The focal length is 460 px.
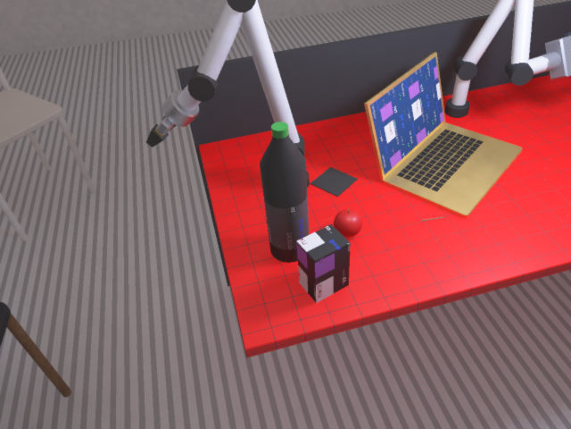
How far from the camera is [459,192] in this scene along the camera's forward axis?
1.11m

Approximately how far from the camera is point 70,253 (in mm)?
1980

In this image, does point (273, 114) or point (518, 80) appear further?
point (518, 80)

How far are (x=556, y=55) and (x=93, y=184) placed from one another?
197.4cm

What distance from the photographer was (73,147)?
2098mm

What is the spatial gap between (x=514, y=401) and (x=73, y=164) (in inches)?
89.82

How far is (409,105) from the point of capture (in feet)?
3.90

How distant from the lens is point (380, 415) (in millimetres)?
1385

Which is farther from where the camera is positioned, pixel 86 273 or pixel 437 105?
pixel 86 273

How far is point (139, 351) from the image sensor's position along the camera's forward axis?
1.60m

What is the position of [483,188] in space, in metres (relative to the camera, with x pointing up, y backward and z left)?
(0.064, -1.113, -0.477)

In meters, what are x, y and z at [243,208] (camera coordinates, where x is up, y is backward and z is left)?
(0.014, -1.133, 0.104)

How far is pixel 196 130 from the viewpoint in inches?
52.05

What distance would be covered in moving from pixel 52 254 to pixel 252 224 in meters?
1.29

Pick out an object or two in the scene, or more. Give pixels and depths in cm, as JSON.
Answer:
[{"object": "laptop", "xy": [432, 144], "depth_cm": 126.0}, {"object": "box", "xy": [323, 263], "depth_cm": 84.4}, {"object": "tile", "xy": [334, 181], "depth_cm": 118.3}, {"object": "bottle", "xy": [285, 194], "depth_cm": 86.5}]

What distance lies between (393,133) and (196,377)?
0.99m

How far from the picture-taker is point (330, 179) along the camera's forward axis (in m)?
1.19

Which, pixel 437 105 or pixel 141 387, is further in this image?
pixel 141 387
